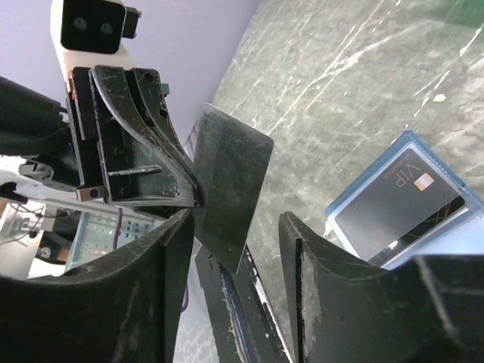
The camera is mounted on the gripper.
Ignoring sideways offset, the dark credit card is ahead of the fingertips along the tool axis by 4.1 cm.
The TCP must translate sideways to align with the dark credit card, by 11.8 cm right.
